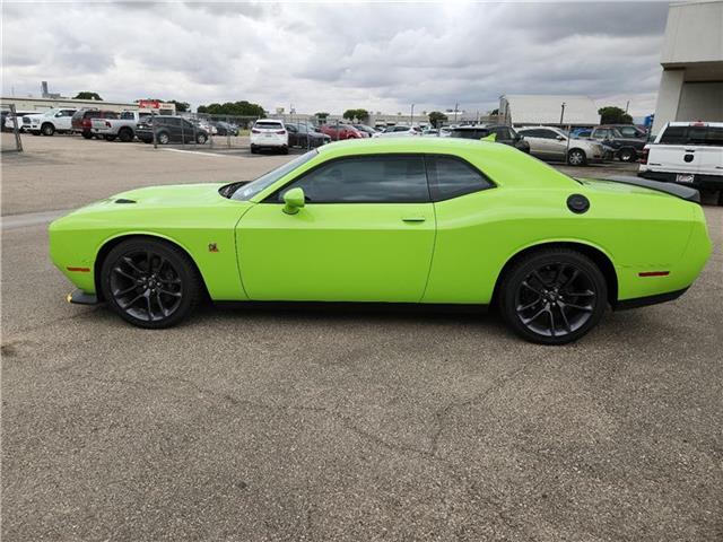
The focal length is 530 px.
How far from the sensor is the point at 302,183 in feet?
12.7

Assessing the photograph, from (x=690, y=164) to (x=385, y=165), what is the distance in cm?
982

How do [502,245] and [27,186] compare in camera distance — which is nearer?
[502,245]

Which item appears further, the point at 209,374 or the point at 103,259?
the point at 103,259

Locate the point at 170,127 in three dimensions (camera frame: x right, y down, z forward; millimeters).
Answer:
(-9904, -7450, 27344)

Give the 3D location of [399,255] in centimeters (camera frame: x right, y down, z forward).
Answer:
(27, -11, 371)

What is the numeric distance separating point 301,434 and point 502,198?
214 cm

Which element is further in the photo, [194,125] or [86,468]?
[194,125]

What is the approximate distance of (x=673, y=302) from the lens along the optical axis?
16.0 feet

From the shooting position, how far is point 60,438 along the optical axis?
105 inches

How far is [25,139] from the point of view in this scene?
2805cm

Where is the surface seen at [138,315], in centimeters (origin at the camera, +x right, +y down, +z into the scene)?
(-169, 34, 401)

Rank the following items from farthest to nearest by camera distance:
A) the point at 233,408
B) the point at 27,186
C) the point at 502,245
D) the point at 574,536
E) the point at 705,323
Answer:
the point at 27,186 > the point at 705,323 > the point at 502,245 > the point at 233,408 > the point at 574,536

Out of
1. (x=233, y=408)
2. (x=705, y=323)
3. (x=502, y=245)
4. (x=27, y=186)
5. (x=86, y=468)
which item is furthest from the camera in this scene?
(x=27, y=186)

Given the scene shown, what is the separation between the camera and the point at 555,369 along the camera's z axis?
3.49 metres

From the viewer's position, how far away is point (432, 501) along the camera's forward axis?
2264 mm

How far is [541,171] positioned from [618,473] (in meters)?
2.18

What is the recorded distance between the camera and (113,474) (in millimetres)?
2412

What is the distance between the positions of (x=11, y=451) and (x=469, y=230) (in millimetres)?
2928

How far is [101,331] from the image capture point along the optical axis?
13.1 feet

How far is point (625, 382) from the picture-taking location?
132 inches

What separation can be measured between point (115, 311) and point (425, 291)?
2352 mm

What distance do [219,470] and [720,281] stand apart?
546cm
